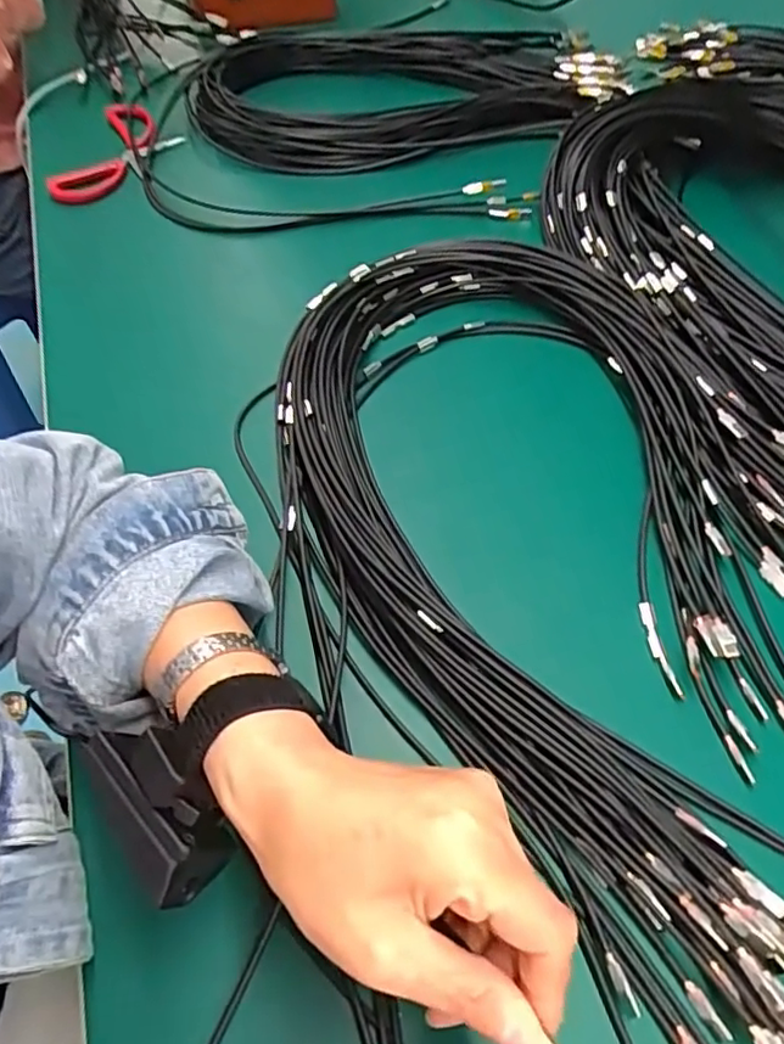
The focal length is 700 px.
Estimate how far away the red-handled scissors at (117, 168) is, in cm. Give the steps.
Opposite edges: (49, 196), (154, 119)
Actual span across the line of sight ~ 12.6 cm
Span in pixels = sqrt((154 - 49)**2 + (196 - 119)**2) = 130 px
Depth = focal length * actual span / span in pixels = 700 * 12.6 / 130 = 67.8 cm
